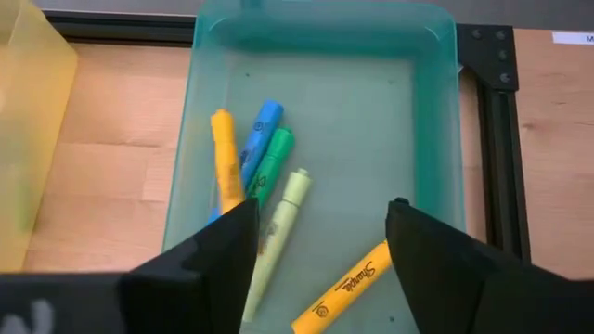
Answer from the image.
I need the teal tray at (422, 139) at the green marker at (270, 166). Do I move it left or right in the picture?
left
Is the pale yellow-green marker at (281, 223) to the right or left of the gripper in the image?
left
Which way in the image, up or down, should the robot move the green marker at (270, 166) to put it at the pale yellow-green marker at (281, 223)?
down
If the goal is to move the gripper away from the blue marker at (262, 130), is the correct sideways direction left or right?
right
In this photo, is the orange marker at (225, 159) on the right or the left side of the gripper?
left
